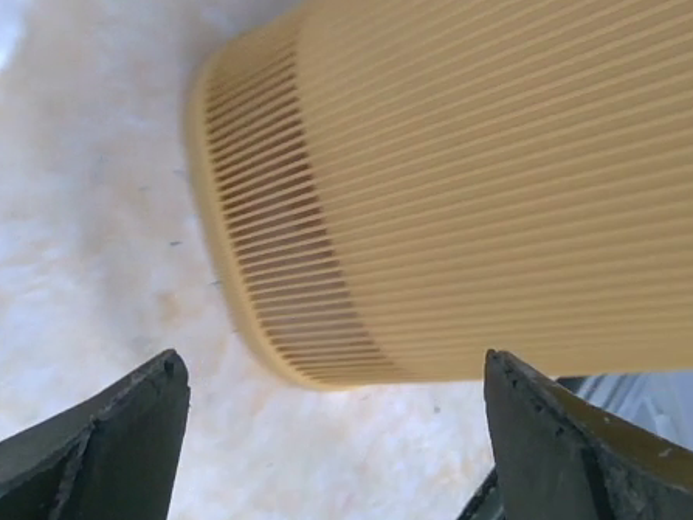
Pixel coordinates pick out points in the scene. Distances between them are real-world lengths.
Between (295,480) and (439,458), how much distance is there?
0.14 m

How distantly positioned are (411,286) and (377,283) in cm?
1.9

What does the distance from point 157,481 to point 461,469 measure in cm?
41.5

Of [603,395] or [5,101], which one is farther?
[603,395]

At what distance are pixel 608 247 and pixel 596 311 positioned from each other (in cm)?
2.8

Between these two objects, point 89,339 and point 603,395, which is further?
point 603,395

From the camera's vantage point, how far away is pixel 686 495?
0.06 meters

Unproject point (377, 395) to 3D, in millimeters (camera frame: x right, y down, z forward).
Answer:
(23, 100, 443)

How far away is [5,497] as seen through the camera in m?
0.07

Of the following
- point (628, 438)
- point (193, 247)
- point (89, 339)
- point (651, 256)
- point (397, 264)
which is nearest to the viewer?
point (628, 438)

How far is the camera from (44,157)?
0.31 m

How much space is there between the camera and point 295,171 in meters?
0.30

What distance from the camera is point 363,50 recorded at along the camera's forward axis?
0.897 ft

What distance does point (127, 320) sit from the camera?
1.086ft

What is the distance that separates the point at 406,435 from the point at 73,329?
257 millimetres

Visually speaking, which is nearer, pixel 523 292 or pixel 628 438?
pixel 628 438

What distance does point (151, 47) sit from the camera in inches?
14.20

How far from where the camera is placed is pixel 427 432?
0.47 m

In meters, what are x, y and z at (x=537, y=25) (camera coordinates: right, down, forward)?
(0.070, -0.086, 0.228)

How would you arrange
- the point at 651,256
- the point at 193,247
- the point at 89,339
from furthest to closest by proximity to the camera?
the point at 193,247
the point at 89,339
the point at 651,256

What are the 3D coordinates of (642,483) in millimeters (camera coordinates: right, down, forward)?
(36, 27, 72)

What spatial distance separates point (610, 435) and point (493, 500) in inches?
18.37

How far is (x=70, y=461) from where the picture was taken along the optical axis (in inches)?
3.25
